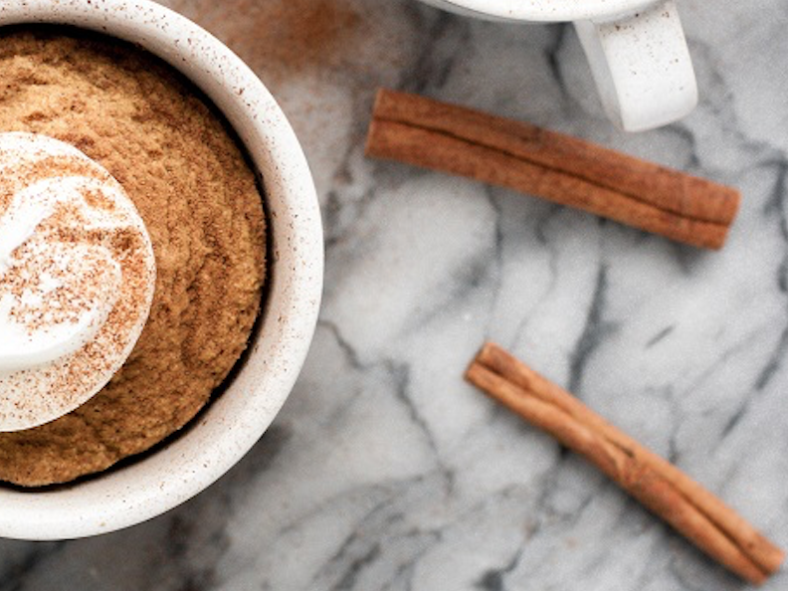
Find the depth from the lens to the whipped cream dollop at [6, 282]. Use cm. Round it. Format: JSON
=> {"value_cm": 39}
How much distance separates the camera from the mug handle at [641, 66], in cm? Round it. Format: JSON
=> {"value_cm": 44}
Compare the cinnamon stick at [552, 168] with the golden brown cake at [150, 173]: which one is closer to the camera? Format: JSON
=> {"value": "golden brown cake"}
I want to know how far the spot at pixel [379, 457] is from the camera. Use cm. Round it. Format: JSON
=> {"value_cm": 49}
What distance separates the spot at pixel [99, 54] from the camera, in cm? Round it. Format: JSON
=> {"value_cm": 42}
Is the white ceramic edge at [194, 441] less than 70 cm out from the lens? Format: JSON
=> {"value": true}
